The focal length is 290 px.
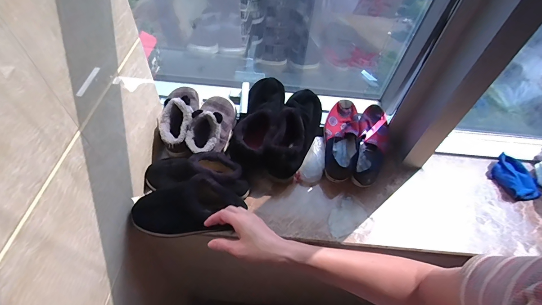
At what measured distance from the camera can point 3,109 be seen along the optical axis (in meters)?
0.310

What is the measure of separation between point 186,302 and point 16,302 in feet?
3.115

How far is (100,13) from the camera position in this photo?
45.9 centimetres

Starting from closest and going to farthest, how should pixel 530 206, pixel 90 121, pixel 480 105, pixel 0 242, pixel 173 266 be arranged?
1. pixel 0 242
2. pixel 90 121
3. pixel 530 206
4. pixel 480 105
5. pixel 173 266

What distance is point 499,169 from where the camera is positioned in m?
0.742

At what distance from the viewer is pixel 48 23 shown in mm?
356

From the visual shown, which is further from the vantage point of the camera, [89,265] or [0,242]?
[89,265]

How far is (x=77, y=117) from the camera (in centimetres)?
42.5

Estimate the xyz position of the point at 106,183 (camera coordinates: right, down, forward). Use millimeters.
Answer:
(-298, 57, 522)

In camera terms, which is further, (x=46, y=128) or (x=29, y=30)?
(x=46, y=128)

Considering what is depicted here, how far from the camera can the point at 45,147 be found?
372 mm

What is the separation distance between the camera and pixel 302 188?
0.719 metres

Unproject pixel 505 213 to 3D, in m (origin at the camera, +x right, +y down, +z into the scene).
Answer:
(0.559, 0.147, 0.686)

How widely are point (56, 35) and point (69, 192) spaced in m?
0.218

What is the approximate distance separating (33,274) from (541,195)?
103.3 cm

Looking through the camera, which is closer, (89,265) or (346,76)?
(89,265)

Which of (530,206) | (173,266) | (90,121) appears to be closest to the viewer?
(90,121)

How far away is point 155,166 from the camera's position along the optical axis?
0.673 m

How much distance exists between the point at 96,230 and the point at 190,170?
207 millimetres

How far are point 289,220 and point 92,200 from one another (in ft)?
1.275

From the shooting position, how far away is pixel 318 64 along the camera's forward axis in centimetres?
91.5

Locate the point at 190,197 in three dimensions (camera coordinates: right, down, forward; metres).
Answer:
(-0.175, 0.097, 0.624)

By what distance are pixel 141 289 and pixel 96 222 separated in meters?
0.792
